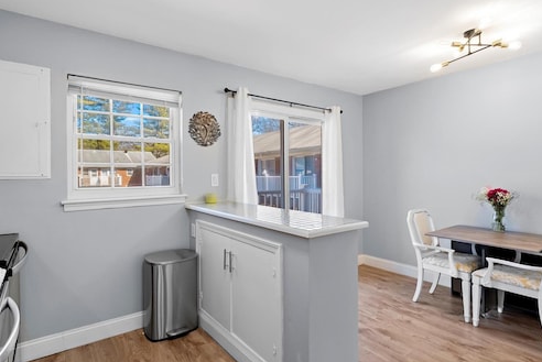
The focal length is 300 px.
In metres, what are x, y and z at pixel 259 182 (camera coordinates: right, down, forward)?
(-0.15, 0.01, 3.63)

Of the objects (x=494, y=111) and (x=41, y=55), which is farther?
(x=494, y=111)

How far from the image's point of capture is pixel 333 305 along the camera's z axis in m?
1.76

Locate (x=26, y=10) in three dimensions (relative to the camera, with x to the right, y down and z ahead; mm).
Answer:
(-1761, -1232, 1984)

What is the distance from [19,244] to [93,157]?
34.1 inches

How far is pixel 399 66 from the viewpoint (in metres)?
3.42

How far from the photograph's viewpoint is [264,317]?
6.35 ft

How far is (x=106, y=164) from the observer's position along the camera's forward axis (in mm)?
2486

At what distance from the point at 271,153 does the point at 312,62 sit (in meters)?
1.15

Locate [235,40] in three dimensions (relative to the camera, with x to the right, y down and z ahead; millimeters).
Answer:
(-326, -1253, 2602)

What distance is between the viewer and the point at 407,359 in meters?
2.31

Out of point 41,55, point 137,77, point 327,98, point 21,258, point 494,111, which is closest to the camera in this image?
point 21,258

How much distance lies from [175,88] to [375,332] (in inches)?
112

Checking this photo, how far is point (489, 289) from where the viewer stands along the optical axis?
3.16 m

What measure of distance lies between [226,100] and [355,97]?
2287 mm

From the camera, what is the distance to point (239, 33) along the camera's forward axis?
2.48 m

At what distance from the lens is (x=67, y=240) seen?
2236 mm

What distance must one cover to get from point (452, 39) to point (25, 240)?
385 centimetres

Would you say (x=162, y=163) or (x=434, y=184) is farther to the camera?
(x=434, y=184)

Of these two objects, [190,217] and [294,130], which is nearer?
[190,217]

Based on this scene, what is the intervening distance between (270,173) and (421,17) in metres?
2.13

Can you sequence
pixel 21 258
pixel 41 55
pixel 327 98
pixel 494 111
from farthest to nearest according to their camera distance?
pixel 327 98, pixel 494 111, pixel 41 55, pixel 21 258

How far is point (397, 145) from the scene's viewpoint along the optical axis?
4.24 meters
